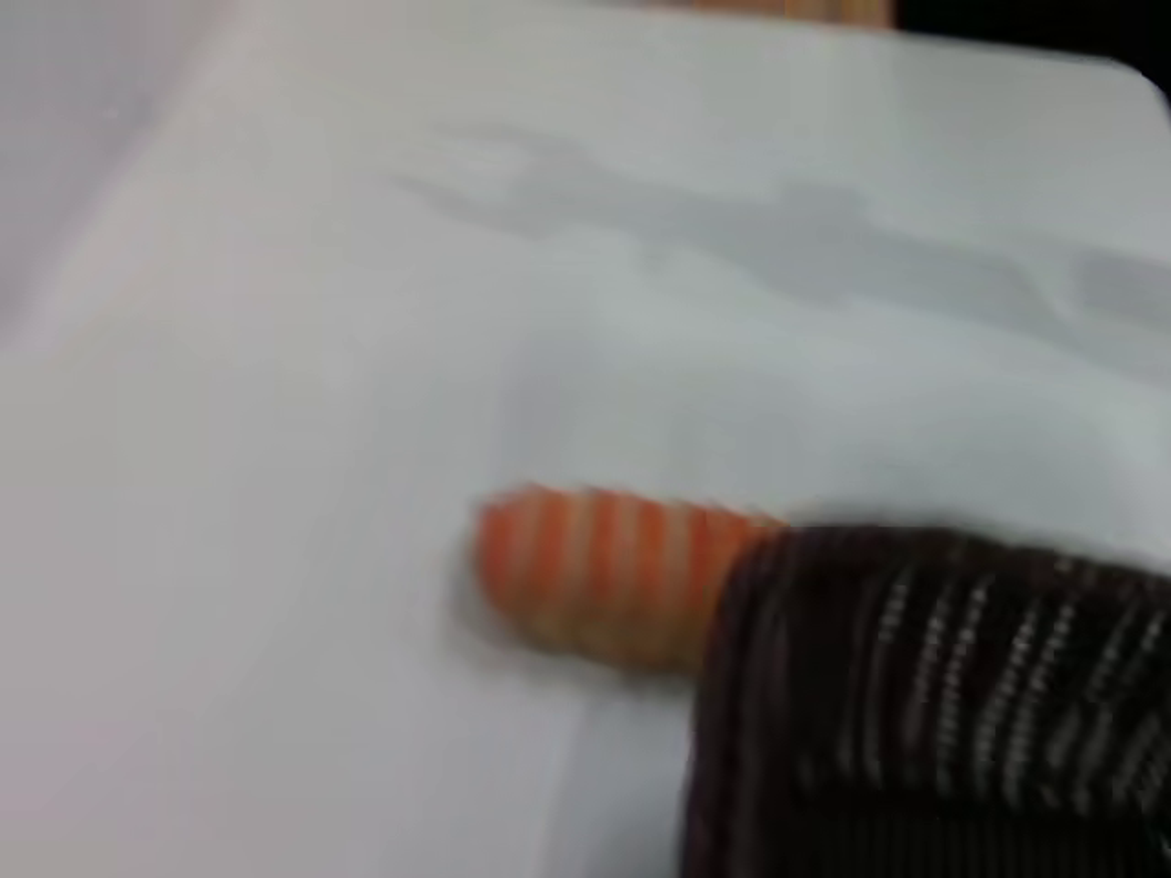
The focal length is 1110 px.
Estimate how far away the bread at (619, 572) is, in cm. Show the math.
Actual size: about 7.3 cm
Opposite edges: (605, 660), (633, 496)
Size in the image = sqrt((633 - 605)^2 + (660 - 496)^2) = 166 px
Distance = focal length * actual size / size in the image = 1110 * 7.3 / 166 = 48.8 cm
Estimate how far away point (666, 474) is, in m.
0.562
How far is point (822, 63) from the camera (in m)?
0.842
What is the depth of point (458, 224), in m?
0.691
